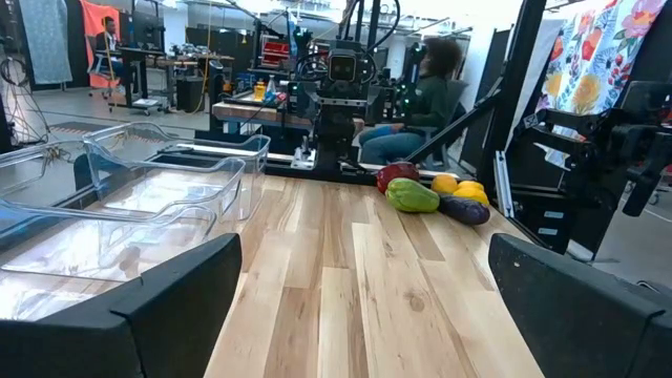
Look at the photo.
Operator: What's the distance from my viewpoint to pixel column 600, row 105 in mm? Leave out the unit.
Robot: 2446
Operator: Distance from pixel column 20, row 285 to pixel column 105, row 105 in mm? Leave out the unit.
Robot: 5795
Operator: 1000 millimeters: is pixel column 432, row 128 farther than that from the camera?
Robot: Yes.
Operator: Depth to pixel column 309, row 87, please. Measure in mm. Leave out the unit.
Robot: 561
Operator: Give the depth of pixel column 20, row 285 relative to the camera. Measure in mm. Leave out the unit.
Robot: 335
Operator: Which of the two, pixel column 425, row 338 or pixel column 49, row 235, is further from the camera?
Robot: pixel column 49, row 235
Operator: depth from camera for pixel column 105, row 105
Measure in mm. Leave out the unit.
Robot: 5005
